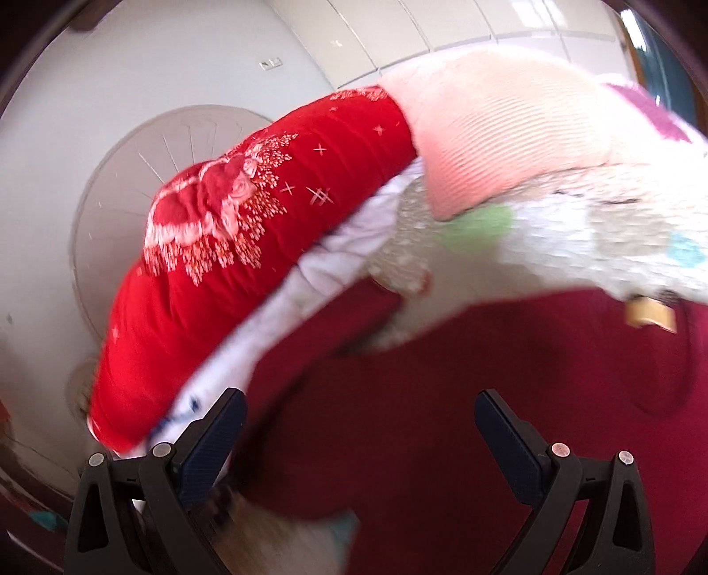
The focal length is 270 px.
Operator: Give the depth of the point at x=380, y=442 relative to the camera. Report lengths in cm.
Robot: 17.1 cm
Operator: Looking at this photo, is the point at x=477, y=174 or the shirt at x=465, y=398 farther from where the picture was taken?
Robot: the point at x=477, y=174
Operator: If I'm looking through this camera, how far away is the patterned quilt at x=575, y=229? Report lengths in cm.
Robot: 19.6 cm
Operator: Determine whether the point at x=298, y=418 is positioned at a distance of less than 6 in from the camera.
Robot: no
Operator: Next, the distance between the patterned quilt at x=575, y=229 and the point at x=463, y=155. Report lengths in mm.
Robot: 153 mm
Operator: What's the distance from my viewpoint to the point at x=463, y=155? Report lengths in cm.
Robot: 26.4 cm
